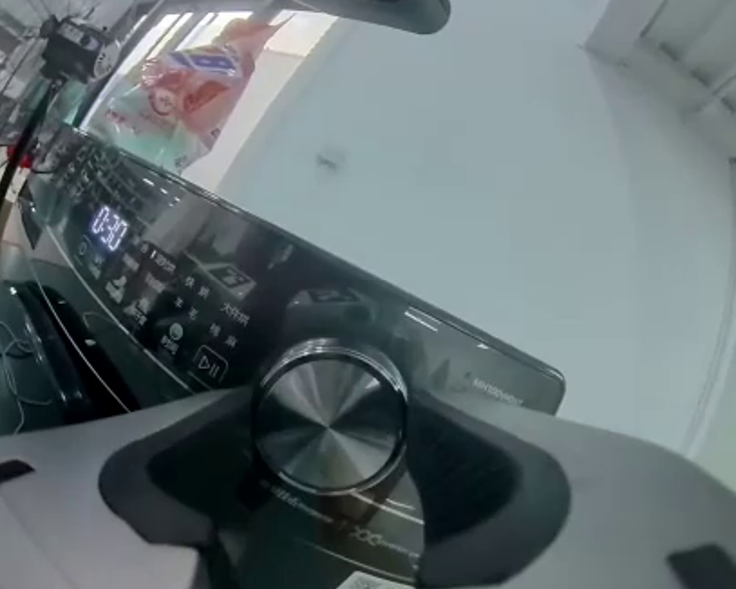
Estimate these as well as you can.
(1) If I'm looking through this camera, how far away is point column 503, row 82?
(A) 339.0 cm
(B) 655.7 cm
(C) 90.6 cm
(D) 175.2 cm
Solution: C
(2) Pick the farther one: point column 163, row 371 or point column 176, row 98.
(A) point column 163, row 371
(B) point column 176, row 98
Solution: B
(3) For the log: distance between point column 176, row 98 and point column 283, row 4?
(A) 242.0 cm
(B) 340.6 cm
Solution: A
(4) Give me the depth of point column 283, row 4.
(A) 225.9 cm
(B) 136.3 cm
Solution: B
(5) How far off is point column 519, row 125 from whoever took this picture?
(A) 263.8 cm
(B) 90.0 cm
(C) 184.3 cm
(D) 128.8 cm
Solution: B
